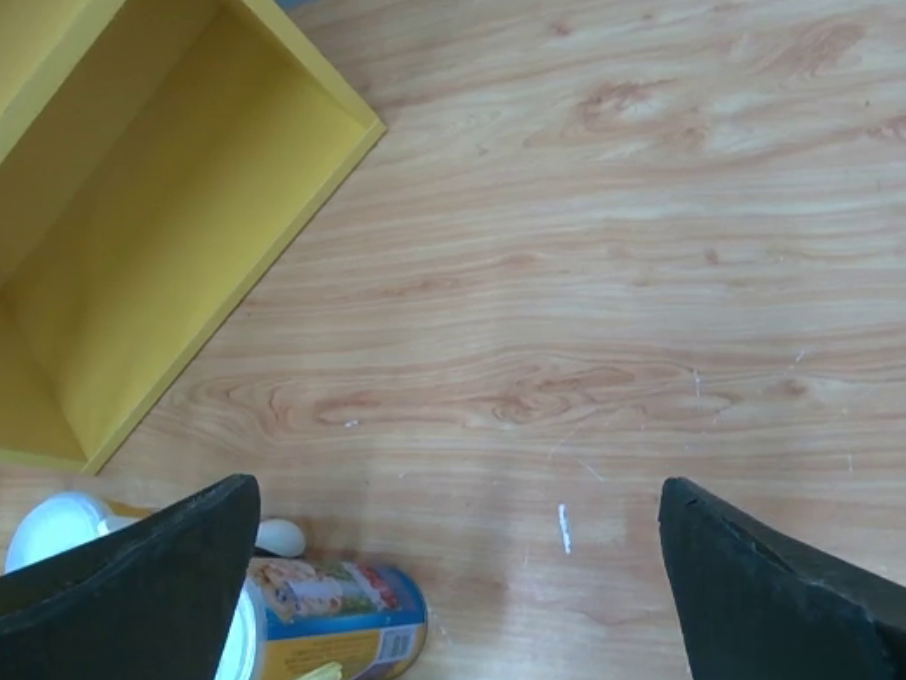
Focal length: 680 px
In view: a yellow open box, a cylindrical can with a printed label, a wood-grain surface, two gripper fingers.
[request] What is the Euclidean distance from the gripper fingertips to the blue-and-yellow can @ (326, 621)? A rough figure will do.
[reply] 18 cm.
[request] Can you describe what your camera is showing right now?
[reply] An open yellow box-like piece and some containers, including a printed can, are on a wood-grain surface, with two dark gripper fingers at the bottom of the view.
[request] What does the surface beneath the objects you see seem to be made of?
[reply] It seems to be made of wood or a wood-look laminate.
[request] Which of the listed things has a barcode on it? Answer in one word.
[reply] Can
